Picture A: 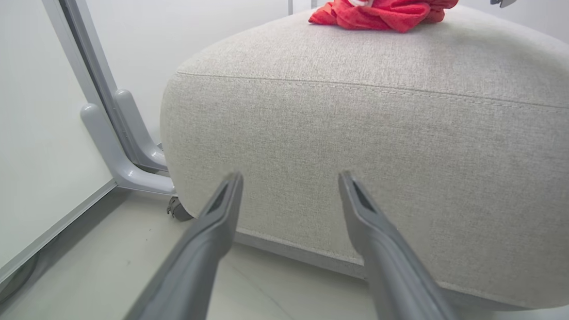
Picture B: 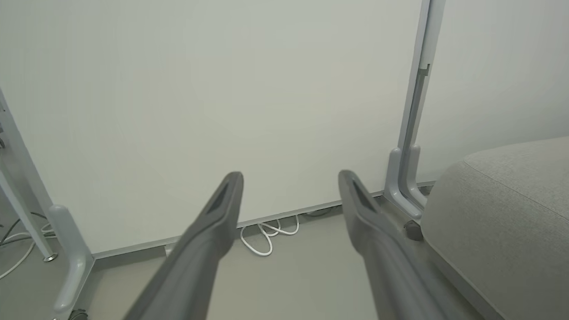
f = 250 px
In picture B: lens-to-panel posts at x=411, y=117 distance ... 78 cm
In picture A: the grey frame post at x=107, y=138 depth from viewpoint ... 53 cm
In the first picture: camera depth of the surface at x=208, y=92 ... 29 cm
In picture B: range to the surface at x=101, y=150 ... 58 cm
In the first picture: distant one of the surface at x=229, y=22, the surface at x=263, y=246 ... The surface at x=229, y=22
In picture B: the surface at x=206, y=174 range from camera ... 68 cm
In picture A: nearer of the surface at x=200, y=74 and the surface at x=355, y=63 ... The surface at x=355, y=63
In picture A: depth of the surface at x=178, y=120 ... 31 cm
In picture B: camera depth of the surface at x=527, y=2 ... 70 cm
